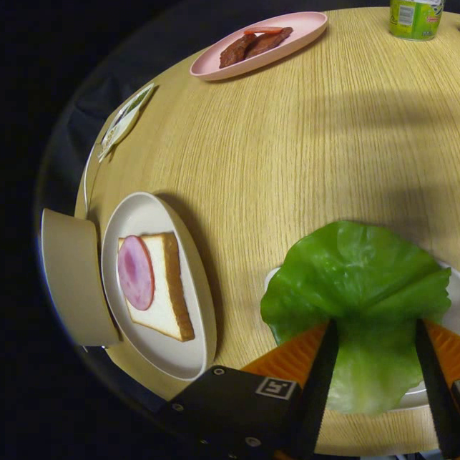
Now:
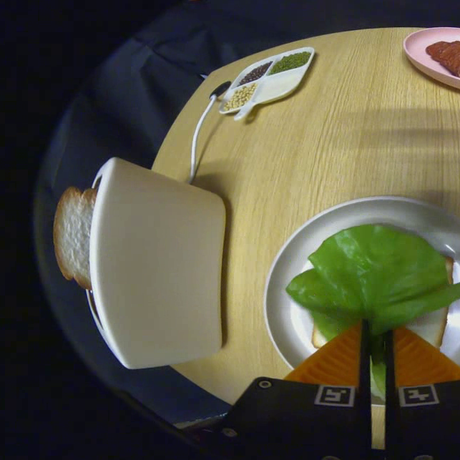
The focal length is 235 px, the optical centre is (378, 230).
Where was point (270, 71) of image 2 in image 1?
[127, 111]
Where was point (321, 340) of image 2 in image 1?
[131, 317]
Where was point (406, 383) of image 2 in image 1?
on the gripper
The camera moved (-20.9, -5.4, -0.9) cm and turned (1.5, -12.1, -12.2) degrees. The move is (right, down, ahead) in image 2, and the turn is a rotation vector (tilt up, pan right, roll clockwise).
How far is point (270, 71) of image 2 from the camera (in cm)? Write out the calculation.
Same point in image 1: (127, 111)
Lens distortion: too large to triangulate
Estimated depth ≈ 27.4 cm
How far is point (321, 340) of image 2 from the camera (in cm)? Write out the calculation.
Same point in image 1: (131, 317)
Lens distortion: too large to triangulate
Estimated depth ≈ 18.1 cm
